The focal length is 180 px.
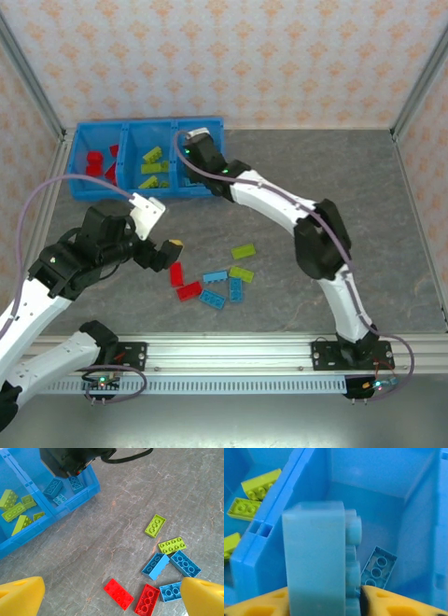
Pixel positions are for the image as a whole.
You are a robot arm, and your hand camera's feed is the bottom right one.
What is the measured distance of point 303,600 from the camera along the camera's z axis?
2.55 inches

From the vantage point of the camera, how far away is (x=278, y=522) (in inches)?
6.33

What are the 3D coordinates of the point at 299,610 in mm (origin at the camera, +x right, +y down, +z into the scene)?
(-13, 28, 66)

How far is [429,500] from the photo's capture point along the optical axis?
0.195 m

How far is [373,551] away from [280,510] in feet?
0.432

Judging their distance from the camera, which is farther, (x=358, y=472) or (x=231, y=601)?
(x=358, y=472)

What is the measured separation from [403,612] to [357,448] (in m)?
0.222

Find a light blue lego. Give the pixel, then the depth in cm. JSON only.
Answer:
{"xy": [315, 555], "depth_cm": 6.1}

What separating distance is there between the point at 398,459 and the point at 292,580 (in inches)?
9.09

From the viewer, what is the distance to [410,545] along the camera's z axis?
8.40 inches

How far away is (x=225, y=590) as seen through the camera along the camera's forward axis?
186mm

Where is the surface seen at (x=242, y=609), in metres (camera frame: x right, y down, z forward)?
(-0.034, 0.028, 0.067)

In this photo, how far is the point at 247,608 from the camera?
0.068 meters

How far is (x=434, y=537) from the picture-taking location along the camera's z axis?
0.507 ft

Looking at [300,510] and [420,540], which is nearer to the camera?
[300,510]

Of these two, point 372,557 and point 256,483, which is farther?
point 256,483

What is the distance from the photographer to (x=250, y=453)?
309 millimetres

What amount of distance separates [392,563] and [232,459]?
284mm
